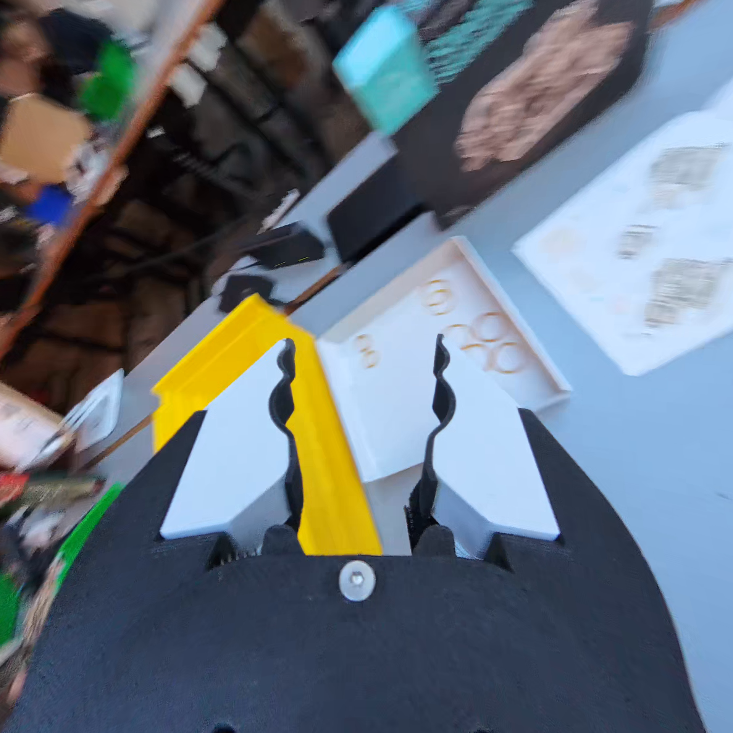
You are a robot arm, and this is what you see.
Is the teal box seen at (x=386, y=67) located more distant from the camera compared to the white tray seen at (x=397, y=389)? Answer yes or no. No
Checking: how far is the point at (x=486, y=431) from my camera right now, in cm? 8.3 cm
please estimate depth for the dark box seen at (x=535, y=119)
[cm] 25.2 cm
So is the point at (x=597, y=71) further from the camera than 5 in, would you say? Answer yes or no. Yes
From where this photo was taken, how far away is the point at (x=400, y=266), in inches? 14.1 in
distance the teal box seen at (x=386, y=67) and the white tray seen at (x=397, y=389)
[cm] 25.0 cm
